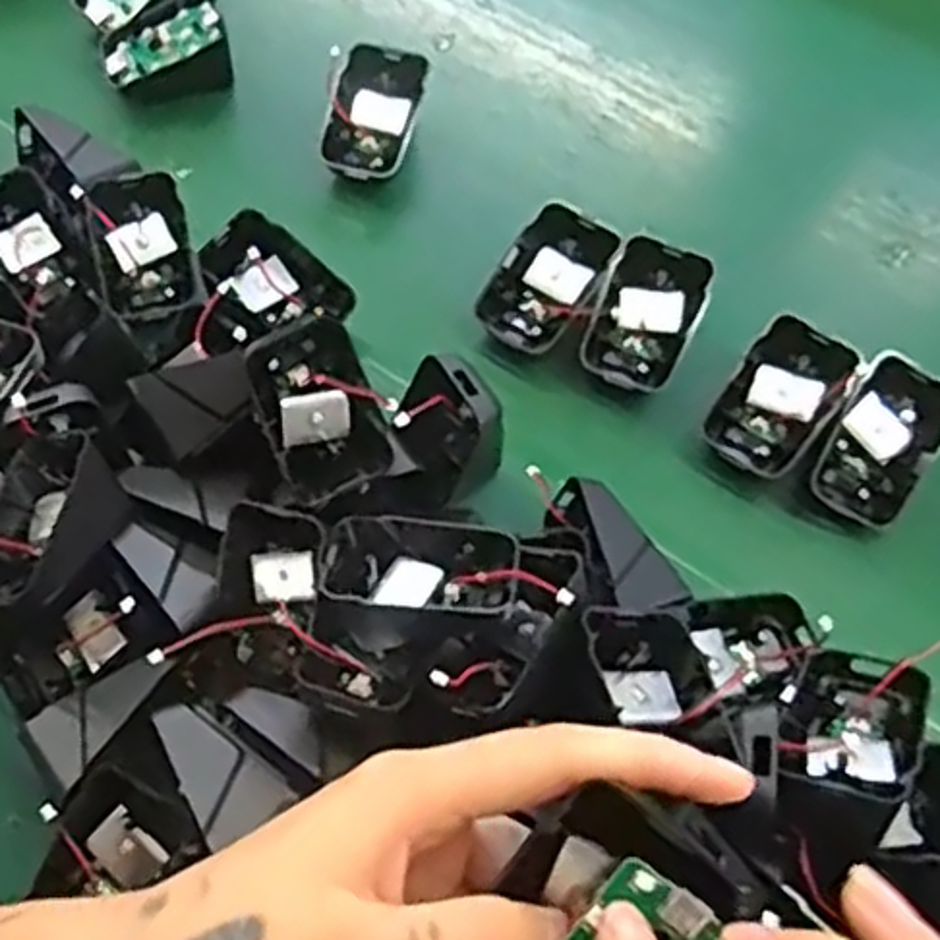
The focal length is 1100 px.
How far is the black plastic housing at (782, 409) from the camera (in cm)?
48.5
